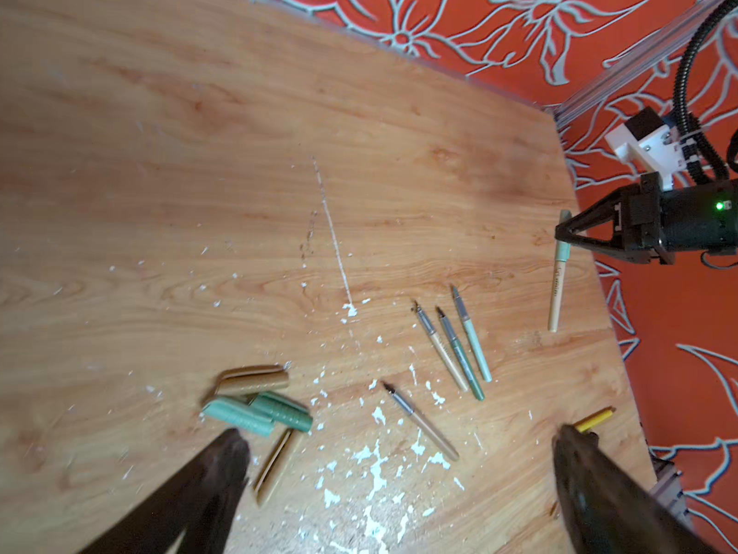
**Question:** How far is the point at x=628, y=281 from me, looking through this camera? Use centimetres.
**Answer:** It's 61.7 centimetres away.

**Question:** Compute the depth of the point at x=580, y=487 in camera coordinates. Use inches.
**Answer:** I'd say 3.1 inches.

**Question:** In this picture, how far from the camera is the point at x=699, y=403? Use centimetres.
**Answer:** Looks like 53.1 centimetres.

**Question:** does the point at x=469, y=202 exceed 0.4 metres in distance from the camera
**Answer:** yes

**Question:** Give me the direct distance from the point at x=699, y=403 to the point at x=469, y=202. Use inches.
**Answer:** Somewhere around 22.1 inches.

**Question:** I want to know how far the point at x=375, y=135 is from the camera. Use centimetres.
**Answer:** 41.8 centimetres from the camera.

